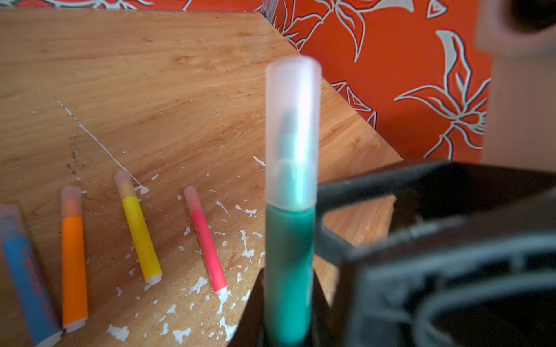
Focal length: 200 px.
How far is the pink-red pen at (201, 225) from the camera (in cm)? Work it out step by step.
True size ≈ 13.0 cm
Endpoints: (189, 186), (221, 290)
Size in pixels = √((221 - 189)² + (290 - 186)²) = 109 px
Distance from the camera = focal length · true size / size in pixels = 200 · 13.0 / 109 = 23.9 cm
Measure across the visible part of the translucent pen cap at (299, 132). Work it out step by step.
True size ≈ 1.4 cm
Endpoints: (266, 132), (318, 133)
Size in pixels = √((318 - 266)² + (133 - 132)²) = 52 px
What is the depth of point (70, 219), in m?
0.203
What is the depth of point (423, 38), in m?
0.489
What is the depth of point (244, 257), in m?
0.263
